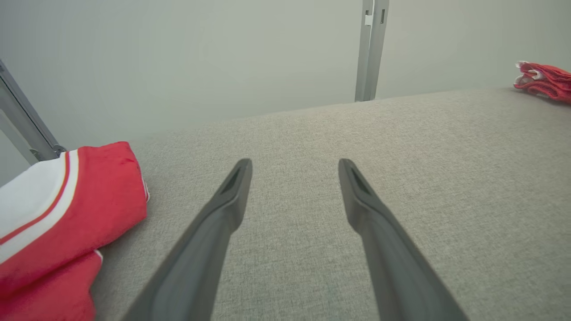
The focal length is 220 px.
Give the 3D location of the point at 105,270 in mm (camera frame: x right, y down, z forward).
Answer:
(-146, 96, 170)

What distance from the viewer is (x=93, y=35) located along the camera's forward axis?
0.523 m

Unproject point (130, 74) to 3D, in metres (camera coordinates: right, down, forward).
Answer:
(-0.423, -0.217, 0.586)

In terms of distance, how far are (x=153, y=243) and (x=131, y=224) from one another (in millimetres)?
25

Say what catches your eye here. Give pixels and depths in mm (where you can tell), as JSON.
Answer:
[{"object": "grey metal post", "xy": [370, 49], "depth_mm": 638}, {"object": "slanted frame bar", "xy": [22, 121]}]

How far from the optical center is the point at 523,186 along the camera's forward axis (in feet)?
0.644

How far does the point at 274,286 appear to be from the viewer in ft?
0.495

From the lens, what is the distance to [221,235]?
71mm

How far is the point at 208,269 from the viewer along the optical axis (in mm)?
63

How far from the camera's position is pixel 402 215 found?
185 mm

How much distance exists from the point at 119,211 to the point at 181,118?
1.803 feet

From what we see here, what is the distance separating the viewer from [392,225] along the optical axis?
6.9 centimetres

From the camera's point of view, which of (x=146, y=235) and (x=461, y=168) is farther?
(x=461, y=168)

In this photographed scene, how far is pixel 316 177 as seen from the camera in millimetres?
232

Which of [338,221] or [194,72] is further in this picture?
[194,72]

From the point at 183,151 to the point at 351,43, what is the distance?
0.558 metres

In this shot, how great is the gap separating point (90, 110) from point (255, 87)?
0.487 meters

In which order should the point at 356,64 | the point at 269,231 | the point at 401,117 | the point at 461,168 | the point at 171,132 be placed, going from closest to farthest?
1. the point at 269,231
2. the point at 461,168
3. the point at 401,117
4. the point at 171,132
5. the point at 356,64
